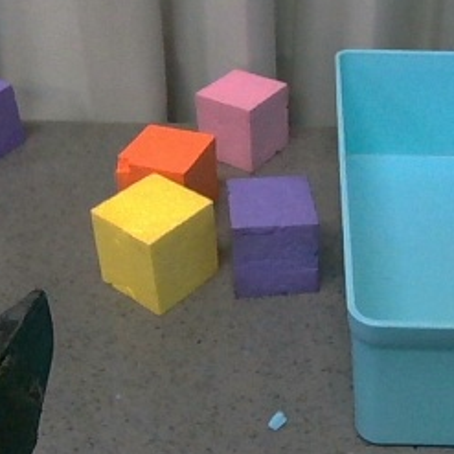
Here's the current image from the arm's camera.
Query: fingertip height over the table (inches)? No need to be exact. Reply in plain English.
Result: The drop is 11 in.
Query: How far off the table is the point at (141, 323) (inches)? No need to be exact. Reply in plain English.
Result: It's 0 in up.
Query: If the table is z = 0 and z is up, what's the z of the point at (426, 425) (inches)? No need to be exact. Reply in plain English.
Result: It's 1 in up.
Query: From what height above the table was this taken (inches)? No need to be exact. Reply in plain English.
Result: The camera is at 14 in.
